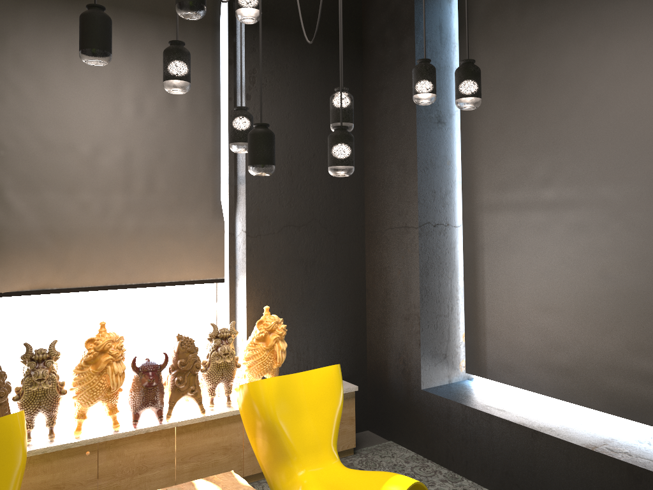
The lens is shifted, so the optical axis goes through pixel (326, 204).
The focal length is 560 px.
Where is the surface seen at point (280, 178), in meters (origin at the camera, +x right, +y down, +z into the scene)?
(-0.36, -0.20, 4.42)

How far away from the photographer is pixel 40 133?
372 centimetres

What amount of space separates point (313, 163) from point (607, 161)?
2150 millimetres

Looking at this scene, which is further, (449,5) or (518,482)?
(449,5)

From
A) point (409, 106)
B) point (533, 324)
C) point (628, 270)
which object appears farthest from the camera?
point (409, 106)

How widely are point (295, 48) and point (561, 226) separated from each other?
7.94 ft

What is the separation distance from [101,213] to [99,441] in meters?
1.48

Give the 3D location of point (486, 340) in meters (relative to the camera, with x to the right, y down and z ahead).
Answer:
(1.20, 1.02, 4.24)

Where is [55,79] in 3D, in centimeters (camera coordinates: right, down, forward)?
(-182, -84, 379)

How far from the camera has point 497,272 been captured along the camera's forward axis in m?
4.16

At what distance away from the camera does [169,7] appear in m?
4.23

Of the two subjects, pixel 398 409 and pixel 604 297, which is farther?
pixel 398 409

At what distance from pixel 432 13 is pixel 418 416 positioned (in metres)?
3.09

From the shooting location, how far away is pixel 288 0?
452cm

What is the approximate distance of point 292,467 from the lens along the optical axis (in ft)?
10.0

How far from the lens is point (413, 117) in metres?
4.32

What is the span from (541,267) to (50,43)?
3643mm

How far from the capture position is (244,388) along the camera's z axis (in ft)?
10.3

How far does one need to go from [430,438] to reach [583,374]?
1209 millimetres

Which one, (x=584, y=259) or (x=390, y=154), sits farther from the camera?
(x=390, y=154)

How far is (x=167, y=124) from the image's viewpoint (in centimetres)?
418

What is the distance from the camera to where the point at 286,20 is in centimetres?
450

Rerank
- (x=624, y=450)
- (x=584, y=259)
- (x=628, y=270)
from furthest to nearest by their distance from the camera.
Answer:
1. (x=584, y=259)
2. (x=628, y=270)
3. (x=624, y=450)
